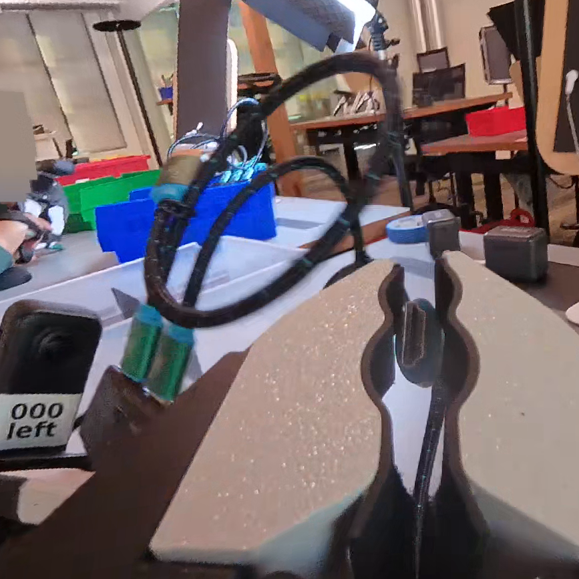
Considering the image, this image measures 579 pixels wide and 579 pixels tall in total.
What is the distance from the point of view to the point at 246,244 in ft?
2.33

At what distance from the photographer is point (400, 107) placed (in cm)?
18.0

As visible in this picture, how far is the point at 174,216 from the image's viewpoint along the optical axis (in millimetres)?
257

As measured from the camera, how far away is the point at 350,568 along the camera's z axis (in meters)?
0.07

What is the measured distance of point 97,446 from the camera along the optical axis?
265 mm

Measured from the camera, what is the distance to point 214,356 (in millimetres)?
546

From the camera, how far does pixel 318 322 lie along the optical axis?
0.340ft

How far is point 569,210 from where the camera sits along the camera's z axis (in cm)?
327.2

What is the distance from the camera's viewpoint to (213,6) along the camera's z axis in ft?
4.11
